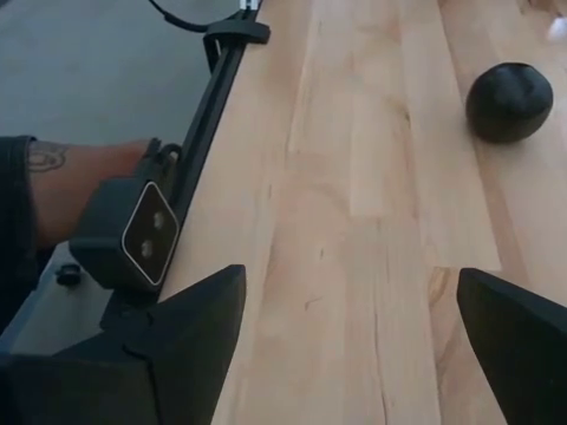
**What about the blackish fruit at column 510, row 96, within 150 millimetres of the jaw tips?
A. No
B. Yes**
A

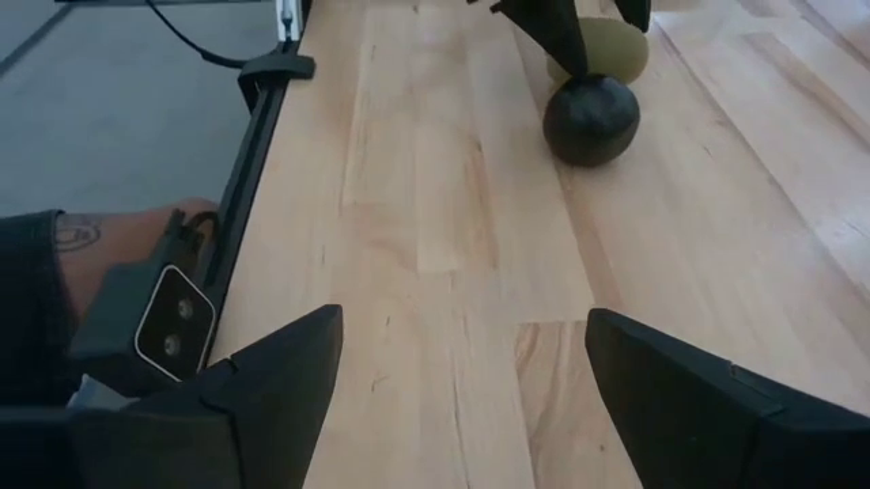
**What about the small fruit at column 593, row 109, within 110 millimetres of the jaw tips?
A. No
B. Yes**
A

